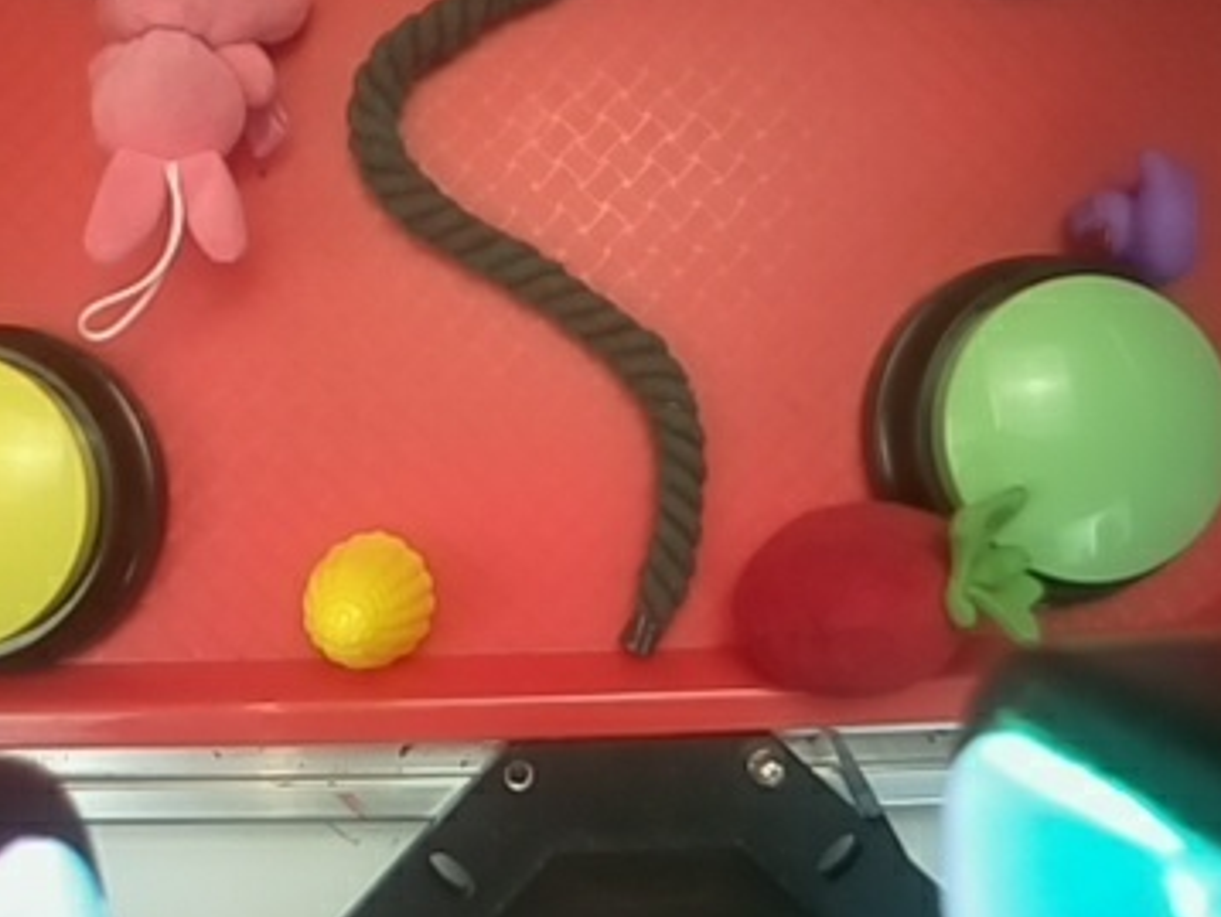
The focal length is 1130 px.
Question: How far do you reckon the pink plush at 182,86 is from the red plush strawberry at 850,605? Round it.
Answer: About 19cm

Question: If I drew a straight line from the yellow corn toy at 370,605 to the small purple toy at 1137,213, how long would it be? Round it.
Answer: About 21cm

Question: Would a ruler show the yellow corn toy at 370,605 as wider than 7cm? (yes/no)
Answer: No

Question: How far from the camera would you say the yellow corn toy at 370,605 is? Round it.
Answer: About 25cm

